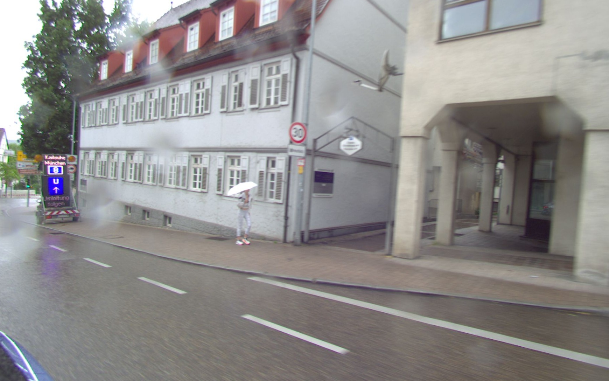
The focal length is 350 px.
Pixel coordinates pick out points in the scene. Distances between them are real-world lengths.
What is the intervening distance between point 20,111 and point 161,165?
18.8 m

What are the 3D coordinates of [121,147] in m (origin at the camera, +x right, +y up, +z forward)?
(-9.54, 2.19, 18.07)

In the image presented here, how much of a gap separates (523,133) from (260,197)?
868 centimetres

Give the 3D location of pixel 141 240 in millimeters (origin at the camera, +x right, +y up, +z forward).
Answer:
(-5558, -1637, 11840)

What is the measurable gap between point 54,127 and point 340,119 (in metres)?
24.3

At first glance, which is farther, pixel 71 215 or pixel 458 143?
pixel 71 215

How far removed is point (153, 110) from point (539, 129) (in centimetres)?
1537

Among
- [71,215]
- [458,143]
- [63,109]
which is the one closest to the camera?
[458,143]

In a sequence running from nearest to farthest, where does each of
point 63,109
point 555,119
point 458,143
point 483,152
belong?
point 555,119
point 458,143
point 483,152
point 63,109

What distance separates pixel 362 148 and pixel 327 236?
11.1ft

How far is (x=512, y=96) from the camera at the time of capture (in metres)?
6.84

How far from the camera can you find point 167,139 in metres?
15.0

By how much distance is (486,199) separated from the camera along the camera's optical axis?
14.6m

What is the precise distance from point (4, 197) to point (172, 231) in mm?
81602

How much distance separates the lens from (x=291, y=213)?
407 inches

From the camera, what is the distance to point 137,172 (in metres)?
16.9

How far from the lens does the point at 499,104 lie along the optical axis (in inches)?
305

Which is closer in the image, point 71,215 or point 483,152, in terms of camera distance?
point 483,152

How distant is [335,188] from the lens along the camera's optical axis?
38.5 ft

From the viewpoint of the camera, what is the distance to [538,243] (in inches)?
485

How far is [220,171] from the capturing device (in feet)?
41.3

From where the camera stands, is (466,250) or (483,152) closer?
(466,250)

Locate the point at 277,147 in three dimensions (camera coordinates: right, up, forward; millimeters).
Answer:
(-821, 1288, 10676)
